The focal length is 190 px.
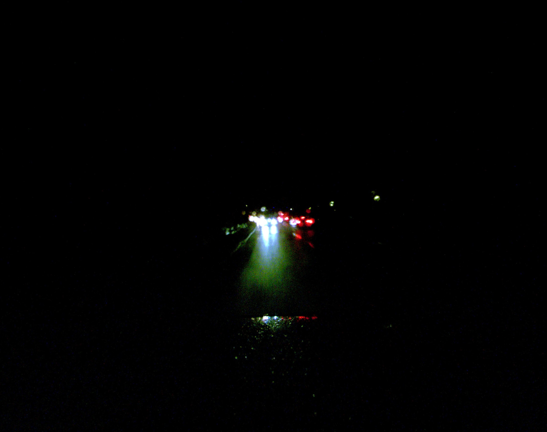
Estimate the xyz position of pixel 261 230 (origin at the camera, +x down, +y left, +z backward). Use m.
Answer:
(1.46, 1.64, -23.73)

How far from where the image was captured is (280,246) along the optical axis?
10179mm

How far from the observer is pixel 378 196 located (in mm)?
62899

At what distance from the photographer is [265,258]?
304 inches

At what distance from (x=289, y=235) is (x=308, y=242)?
178 inches

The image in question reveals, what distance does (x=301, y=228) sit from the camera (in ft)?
67.4

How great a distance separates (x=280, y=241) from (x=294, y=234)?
3310 millimetres

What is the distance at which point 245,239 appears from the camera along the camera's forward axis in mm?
12708

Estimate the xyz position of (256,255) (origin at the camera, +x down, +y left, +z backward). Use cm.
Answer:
(164, 81, -845)

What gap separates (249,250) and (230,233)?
6.28m

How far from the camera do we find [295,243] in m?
10.7

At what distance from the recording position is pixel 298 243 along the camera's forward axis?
36.0ft

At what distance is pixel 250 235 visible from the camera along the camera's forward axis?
15.7 meters

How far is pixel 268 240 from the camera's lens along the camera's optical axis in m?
13.2

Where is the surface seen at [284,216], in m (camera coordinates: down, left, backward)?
(-0.39, -2.20, -42.66)
